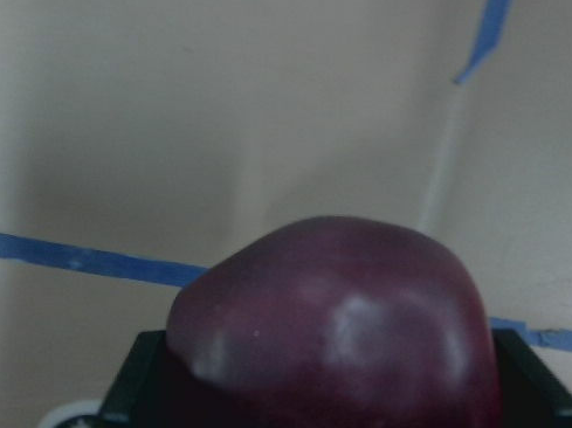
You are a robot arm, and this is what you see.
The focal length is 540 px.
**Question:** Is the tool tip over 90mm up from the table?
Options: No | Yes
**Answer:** No

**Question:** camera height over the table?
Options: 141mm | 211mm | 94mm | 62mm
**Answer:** 211mm

